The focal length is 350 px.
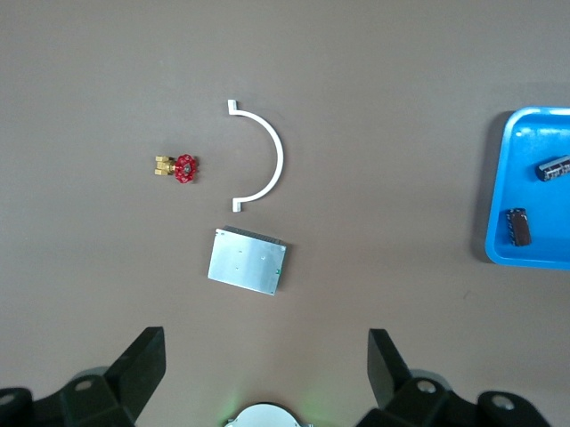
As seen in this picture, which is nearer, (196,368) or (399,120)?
(399,120)

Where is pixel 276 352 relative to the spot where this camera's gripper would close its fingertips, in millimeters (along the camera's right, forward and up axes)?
(-13, 537, -214)

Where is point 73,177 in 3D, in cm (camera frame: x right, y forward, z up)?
(-42.2, 67.4, 7.9)

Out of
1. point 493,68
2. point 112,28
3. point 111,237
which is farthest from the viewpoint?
point 111,237

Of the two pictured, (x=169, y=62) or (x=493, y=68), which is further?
(x=169, y=62)

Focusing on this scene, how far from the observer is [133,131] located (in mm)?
644

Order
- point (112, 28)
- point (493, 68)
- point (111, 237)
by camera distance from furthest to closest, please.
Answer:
point (111, 237) → point (112, 28) → point (493, 68)

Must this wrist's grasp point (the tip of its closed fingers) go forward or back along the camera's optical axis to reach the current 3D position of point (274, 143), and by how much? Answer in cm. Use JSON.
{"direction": "forward", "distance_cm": 45.7}

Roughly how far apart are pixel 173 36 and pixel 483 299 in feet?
2.417

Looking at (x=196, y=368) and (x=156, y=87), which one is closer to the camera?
(x=156, y=87)

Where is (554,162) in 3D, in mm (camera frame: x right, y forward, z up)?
(431, 553, 89)

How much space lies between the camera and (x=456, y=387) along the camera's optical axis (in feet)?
2.214

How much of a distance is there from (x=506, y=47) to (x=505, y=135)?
0.143 metres

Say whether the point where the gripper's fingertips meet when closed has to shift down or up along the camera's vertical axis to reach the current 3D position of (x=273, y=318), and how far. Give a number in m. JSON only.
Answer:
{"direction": "down", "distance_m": 0.138}

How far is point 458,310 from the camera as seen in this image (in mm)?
645

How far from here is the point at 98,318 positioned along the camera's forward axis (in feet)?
2.391

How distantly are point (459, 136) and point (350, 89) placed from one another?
7.97 inches

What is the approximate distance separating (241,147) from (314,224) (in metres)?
0.195

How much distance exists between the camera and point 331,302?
667mm

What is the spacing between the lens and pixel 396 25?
563 millimetres

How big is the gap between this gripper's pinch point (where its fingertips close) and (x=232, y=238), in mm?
468

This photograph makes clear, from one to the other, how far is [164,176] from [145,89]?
0.527 ft

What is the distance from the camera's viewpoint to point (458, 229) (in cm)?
61.7

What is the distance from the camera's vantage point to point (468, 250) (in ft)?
2.042

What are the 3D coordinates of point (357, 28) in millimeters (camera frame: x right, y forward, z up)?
(116, 570, 315)

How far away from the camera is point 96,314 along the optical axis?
72.7 centimetres

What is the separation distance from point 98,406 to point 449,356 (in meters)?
0.712
